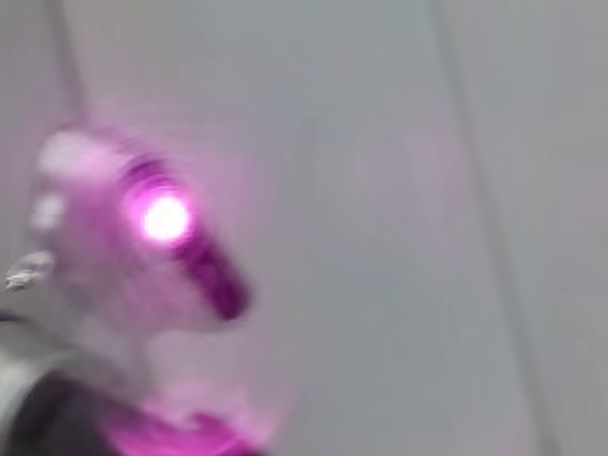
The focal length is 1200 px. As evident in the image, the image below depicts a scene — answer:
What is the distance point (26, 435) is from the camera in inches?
14.26

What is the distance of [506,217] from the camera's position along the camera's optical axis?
1.968 feet

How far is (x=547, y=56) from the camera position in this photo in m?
0.547

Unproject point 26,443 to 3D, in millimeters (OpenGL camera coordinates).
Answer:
(-86, -66, -362)

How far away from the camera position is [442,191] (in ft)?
2.122

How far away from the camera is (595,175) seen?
0.536 m

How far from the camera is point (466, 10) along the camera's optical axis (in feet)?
1.953

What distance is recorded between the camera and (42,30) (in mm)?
1121

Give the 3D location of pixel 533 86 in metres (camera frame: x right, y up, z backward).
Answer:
(0.102, 0.063, -0.559)

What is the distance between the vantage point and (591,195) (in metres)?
0.540

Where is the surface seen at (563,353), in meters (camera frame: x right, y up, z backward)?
(0.122, -0.060, -0.581)

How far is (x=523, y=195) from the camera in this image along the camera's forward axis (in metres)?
0.583
